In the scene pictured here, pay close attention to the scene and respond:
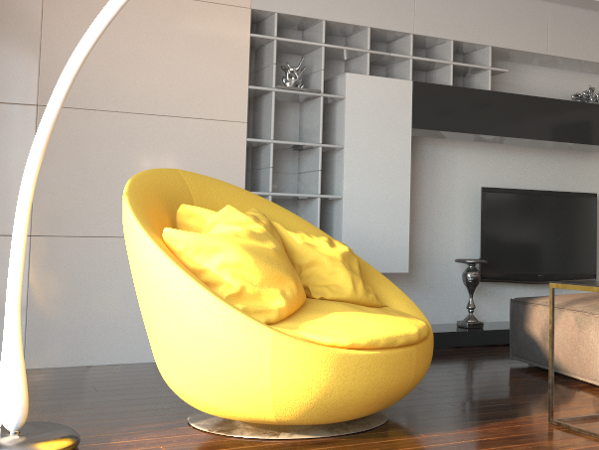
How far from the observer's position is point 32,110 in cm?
490

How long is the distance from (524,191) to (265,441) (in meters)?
3.82

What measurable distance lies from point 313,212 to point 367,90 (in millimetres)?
862

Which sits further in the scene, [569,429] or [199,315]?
[569,429]

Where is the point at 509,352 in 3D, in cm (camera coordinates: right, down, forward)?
(135, 83, 558)

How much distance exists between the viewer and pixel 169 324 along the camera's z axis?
302cm

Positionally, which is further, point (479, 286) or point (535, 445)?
point (479, 286)

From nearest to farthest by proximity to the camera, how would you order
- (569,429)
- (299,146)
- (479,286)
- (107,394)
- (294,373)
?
(294,373), (569,429), (107,394), (299,146), (479,286)

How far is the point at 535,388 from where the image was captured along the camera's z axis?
421 cm

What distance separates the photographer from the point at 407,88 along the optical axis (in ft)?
18.9

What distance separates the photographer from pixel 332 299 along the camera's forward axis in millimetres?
3679

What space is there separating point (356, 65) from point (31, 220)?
7.35 ft

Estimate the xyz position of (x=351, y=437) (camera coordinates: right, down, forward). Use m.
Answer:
(0.19, 0.77, 3.23)

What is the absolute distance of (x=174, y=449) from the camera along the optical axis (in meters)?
3.10

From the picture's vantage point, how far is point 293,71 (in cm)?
552

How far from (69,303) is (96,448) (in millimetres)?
1954

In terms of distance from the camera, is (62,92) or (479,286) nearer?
(62,92)

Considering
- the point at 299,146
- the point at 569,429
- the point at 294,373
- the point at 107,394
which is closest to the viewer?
the point at 294,373

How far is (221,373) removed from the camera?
295cm

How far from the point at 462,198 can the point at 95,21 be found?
3910 millimetres

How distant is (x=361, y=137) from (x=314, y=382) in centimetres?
291

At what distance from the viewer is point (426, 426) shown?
3.40 meters

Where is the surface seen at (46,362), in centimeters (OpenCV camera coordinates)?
(-132, 72, 493)
